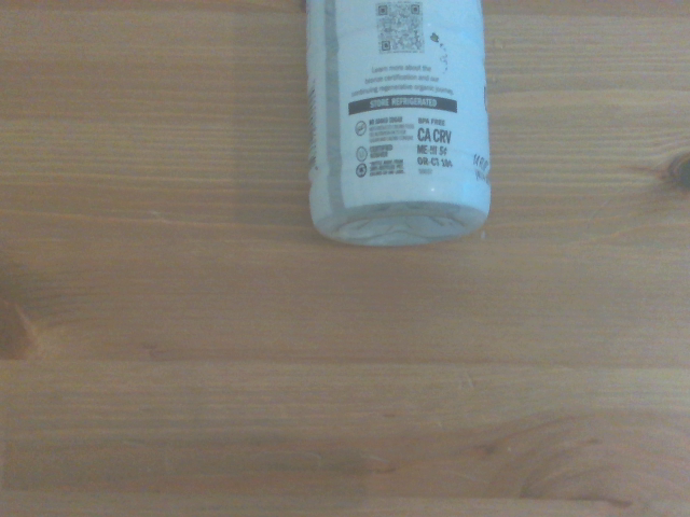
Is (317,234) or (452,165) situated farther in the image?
(317,234)

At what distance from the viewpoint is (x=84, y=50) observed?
27.6cm

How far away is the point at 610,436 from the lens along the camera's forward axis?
9.82 inches

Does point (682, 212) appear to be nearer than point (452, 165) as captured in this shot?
No

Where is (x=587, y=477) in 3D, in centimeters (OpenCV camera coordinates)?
(9.2, 7.9, 24.7)

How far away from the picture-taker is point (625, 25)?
0.27 m

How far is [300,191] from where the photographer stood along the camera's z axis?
0.27m

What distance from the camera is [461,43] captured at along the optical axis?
0.766 ft

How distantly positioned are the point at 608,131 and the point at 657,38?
0.05 metres

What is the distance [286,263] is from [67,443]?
0.353 ft

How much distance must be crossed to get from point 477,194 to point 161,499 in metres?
0.16

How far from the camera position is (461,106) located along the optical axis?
0.23m

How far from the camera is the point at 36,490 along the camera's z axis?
0.25 meters

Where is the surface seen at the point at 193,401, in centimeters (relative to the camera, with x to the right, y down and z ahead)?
(-5.7, 5.2, 25.2)

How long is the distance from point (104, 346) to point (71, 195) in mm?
63

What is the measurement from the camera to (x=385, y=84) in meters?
0.23

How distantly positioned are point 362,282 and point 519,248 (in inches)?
2.51

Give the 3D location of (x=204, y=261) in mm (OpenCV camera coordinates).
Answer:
(-55, -2, 261)

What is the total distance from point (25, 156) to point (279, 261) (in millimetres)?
113

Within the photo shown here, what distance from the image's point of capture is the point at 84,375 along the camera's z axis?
10.01 inches

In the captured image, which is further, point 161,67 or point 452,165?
point 161,67
